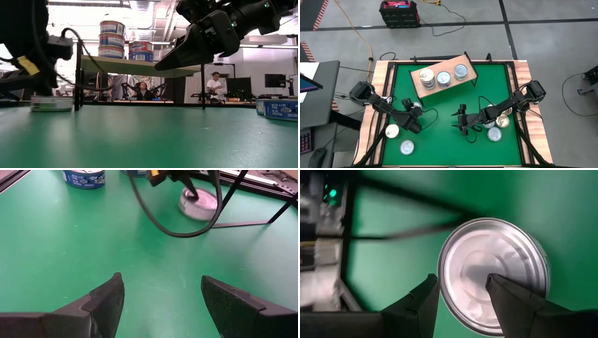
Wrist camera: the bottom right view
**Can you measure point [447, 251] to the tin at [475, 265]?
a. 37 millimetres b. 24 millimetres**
b.

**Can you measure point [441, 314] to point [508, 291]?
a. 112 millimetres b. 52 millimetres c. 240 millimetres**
a.

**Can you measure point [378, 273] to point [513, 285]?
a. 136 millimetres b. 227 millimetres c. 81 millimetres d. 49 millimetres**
b.

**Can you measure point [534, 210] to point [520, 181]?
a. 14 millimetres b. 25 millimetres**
b.

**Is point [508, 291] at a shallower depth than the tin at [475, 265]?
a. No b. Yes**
b.

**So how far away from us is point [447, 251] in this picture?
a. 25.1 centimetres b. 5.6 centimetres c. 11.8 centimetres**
c.

